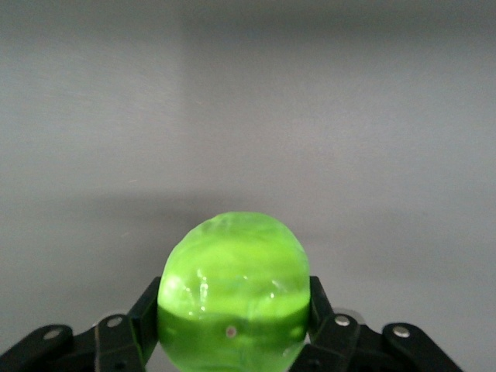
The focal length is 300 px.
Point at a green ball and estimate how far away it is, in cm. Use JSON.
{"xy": [235, 288], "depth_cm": 11.3}
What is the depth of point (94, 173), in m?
0.324
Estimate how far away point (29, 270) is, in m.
0.345
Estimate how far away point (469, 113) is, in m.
0.302
